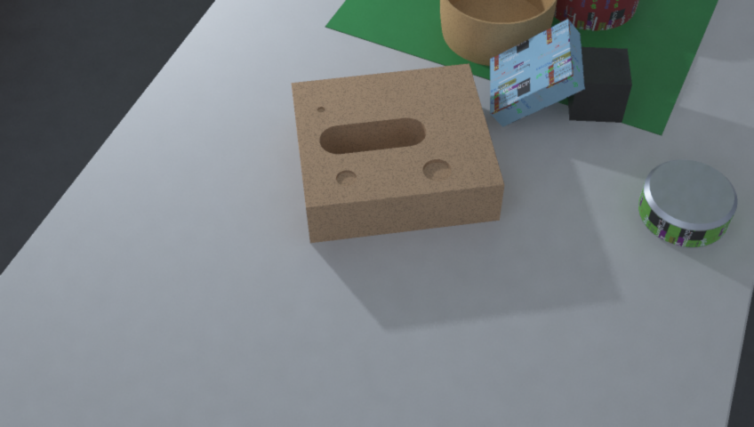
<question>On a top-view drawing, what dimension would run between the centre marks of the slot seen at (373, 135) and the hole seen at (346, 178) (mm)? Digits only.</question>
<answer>58</answer>
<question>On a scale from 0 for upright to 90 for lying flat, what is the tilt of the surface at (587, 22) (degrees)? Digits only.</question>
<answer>3</answer>
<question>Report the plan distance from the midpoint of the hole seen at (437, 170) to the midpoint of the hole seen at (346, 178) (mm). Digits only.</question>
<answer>84</answer>
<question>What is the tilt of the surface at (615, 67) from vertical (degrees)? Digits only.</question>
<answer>90</answer>
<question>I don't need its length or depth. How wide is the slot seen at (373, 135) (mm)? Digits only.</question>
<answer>37</answer>
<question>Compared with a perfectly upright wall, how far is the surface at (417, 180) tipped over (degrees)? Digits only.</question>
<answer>90</answer>
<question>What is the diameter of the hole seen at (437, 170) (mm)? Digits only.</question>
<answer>27</answer>
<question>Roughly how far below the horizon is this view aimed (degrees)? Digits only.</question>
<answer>52</answer>
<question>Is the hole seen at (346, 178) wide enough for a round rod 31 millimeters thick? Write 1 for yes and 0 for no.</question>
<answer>0</answer>
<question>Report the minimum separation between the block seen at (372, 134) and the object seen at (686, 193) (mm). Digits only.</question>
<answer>133</answer>
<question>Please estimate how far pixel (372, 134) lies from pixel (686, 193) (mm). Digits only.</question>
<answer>301</answer>
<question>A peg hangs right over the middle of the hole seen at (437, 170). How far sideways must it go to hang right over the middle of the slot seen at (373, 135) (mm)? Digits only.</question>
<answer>74</answer>
